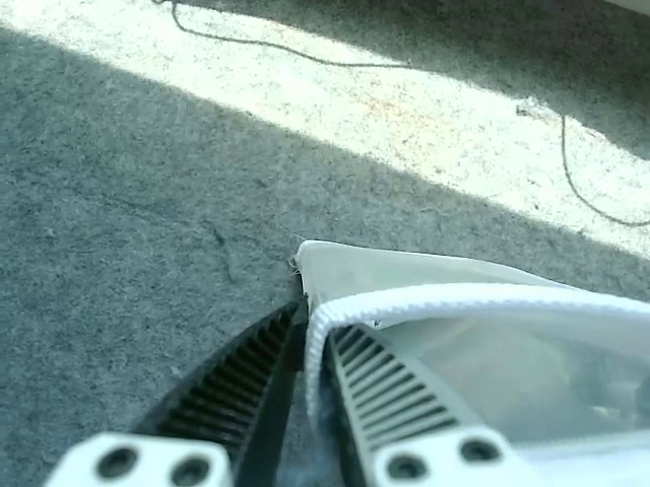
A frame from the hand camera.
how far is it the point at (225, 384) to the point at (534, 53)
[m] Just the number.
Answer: 0.377
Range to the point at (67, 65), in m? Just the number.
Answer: 0.323
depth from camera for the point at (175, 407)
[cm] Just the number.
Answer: 8.8
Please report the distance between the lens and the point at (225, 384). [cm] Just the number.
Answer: 9.8
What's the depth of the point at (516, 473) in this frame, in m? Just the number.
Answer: 0.069
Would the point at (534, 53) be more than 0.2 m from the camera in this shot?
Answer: Yes
